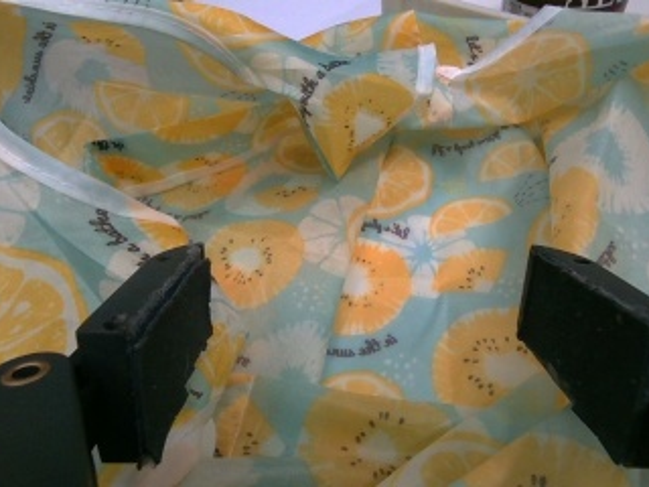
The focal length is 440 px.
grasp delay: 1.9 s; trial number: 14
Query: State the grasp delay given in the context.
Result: The grasp delay is 1.9 s.
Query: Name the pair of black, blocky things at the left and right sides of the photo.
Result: Gripper fingers
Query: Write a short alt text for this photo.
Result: A robot gripper's black fingers open over a rumpled, fruit-patterned cloth.
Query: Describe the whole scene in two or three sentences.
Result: A thin, crumpled piece of teal fabric printed with yellow and orange fruit slices fills most of the view. Two black gripper fingers reach in from the left and right sides. A bit of a white surface and part of a dark object show at the top edge.
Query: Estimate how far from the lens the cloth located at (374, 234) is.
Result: 19 cm.
